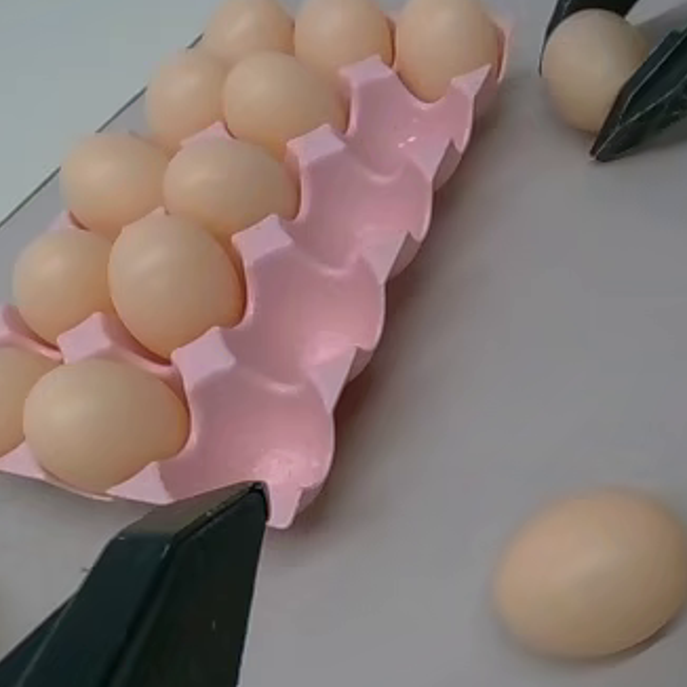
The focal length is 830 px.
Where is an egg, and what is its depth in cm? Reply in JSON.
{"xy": [597, 572], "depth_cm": 18.3}
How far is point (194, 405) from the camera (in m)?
0.24
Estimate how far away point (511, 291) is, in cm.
27.4
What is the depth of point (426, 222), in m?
0.26
